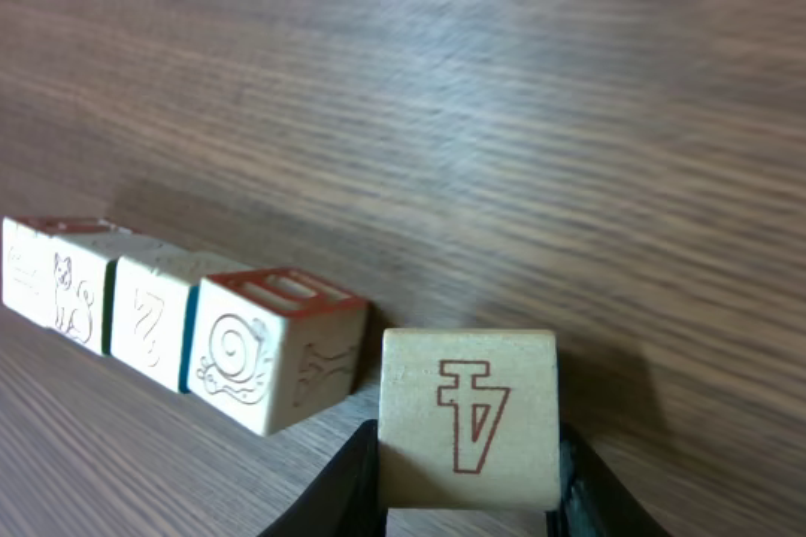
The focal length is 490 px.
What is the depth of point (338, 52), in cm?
12.9
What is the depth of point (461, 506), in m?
0.083
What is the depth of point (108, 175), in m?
0.179
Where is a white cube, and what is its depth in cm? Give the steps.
Pixel: (158, 276)
Opposite edges: (131, 365), (190, 253)
Span in pixels = sqrt((190 - 131)**2 + (365 - 253)**2) = 127 px
Real span ~ 3.4 cm
Distance from the camera = focal length * real span / span in pixels = 490 * 3.4 / 127 = 13.1 cm
